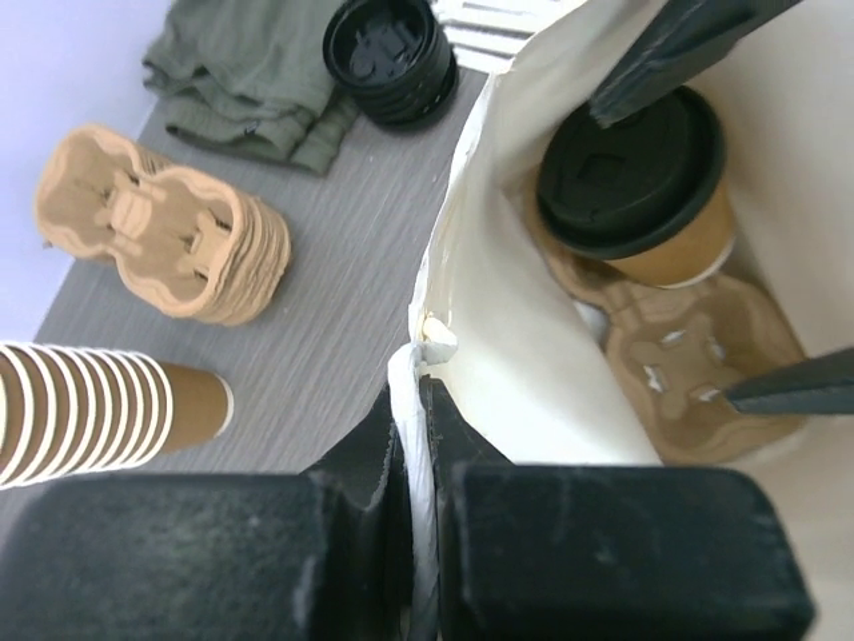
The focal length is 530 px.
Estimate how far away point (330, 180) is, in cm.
47.2
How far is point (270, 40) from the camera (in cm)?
48.1
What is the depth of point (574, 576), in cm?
3.1
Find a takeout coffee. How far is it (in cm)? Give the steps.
Pixel: (630, 192)
Opposite edges: (540, 213), (721, 179)
Size in pixels = sqrt((721 - 540)^2 + (213 - 179)^2) = 184 px
Actual size: about 7.9 cm
Distance = focal length * actual size / size in pixels = 530 * 7.9 / 184 = 22.8 cm
